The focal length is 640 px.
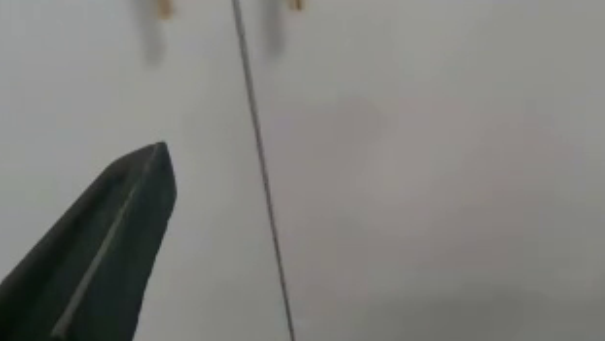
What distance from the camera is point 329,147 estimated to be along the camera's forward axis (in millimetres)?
487

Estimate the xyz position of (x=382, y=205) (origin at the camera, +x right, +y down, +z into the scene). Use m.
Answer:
(0.069, 0.030, 0.534)

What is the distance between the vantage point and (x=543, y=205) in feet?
1.798

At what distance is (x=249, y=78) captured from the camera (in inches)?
17.49

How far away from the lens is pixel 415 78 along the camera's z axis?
450 millimetres

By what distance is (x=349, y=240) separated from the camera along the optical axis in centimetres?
56.1

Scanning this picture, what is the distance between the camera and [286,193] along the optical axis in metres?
0.516

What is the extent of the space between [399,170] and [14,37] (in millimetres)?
285

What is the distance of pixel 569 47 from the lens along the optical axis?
0.440m

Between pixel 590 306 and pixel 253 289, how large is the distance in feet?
1.206

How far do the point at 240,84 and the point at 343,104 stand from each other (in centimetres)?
7.5

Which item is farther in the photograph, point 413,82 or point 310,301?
point 310,301

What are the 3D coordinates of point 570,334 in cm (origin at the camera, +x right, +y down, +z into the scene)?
(31.0, 18.8, 69.7)

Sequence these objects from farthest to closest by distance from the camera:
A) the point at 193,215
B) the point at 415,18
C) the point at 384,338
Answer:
the point at 384,338, the point at 193,215, the point at 415,18

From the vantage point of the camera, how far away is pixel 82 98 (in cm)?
44.7

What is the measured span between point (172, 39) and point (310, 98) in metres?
0.101

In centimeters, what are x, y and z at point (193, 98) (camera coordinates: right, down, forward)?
(-7.3, -5.0, 45.1)

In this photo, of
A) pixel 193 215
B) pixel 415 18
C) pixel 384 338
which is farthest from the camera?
pixel 384 338

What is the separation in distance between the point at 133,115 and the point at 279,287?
0.227 meters

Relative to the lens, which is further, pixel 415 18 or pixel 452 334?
pixel 452 334

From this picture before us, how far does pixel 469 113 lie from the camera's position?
0.474 m

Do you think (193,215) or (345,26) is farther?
(193,215)

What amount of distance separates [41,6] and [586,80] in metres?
0.376
